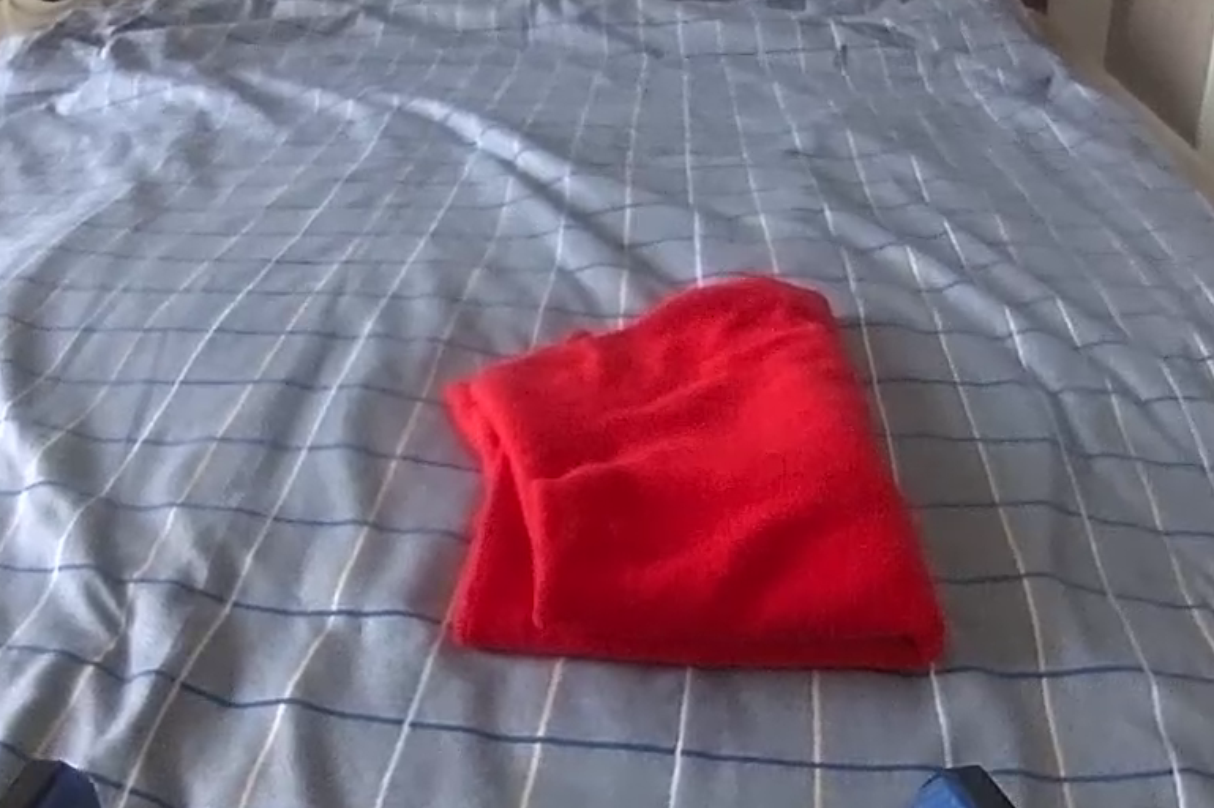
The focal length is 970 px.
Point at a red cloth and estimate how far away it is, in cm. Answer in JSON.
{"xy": [696, 485], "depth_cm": 37.3}
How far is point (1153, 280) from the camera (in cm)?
55.4
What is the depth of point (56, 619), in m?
0.388
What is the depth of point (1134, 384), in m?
0.461
